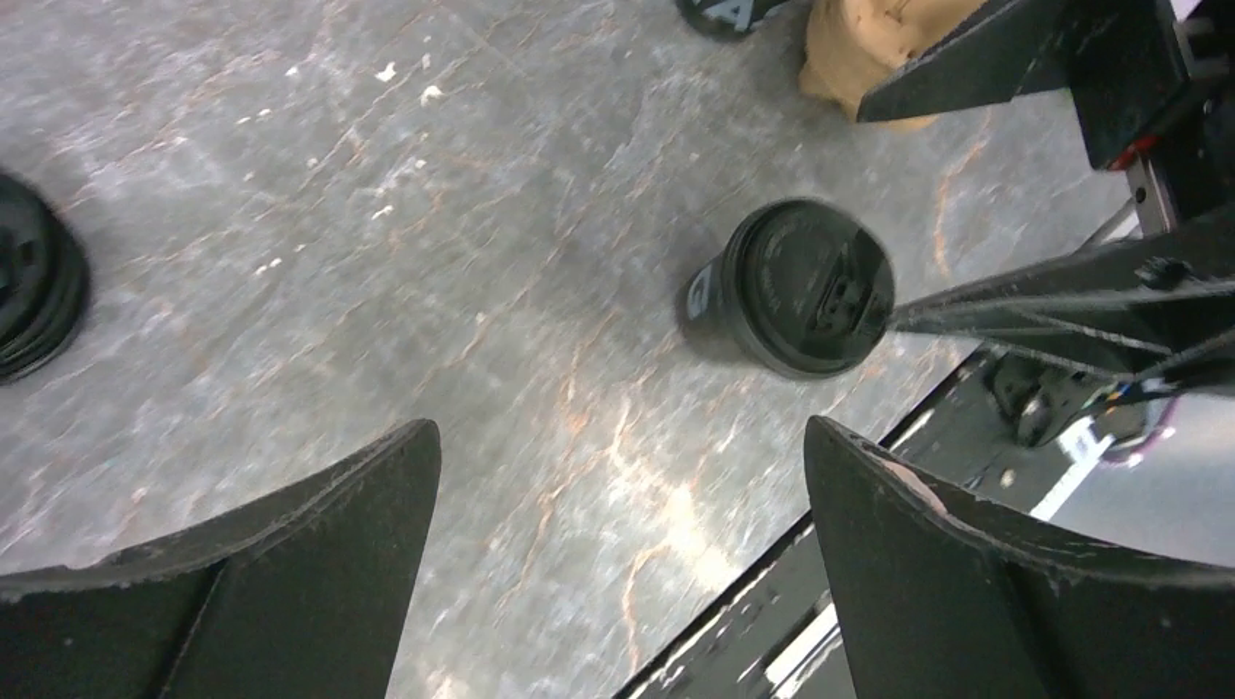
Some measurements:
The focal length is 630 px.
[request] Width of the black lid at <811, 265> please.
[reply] 8.2 cm
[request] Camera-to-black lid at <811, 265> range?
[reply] 29.1 cm
